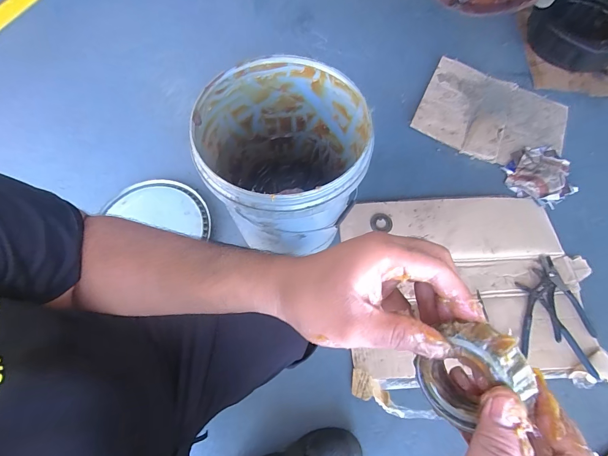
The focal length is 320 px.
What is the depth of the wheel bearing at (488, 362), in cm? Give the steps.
Endpoints: (415, 376), (535, 376)
True span ≈ 7.8 cm
Span in pixels = 535 - 415 = 120 px
Distance from the camera = focal length × true span / span in pixels = 320 × 7.8 / 120 = 20.8 cm
